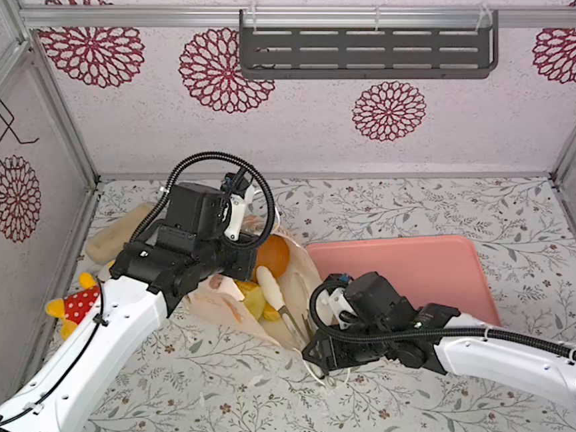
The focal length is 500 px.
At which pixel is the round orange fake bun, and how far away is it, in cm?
(273, 253), 93.2 cm
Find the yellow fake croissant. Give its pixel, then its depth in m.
(251, 295), 0.881 m
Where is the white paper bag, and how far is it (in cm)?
(303, 282), 95.9 cm
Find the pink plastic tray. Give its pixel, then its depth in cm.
(452, 275), 105.9 cm
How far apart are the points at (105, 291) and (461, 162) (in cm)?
99.3
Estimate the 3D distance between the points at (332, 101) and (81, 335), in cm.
80.3
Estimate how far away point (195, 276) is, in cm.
59.0
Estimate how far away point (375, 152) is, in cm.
124.7
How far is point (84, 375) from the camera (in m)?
0.457
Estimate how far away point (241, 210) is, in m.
0.720
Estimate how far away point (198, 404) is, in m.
0.887
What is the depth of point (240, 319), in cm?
82.5
